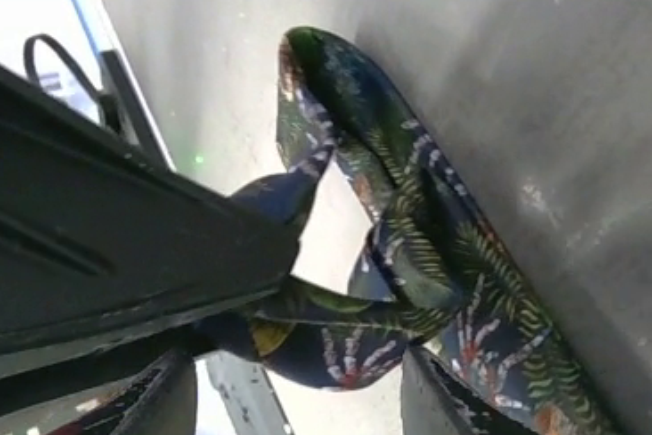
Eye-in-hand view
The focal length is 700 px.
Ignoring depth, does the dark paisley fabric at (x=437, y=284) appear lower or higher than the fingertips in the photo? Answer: The dark paisley fabric at (x=437, y=284) is higher in the photo.
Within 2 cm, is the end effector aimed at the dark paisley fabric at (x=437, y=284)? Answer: No.
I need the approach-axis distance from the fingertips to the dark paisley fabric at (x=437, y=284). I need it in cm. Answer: The gripper's remaining advance to be level with the dark paisley fabric at (x=437, y=284) is 1.3 cm.
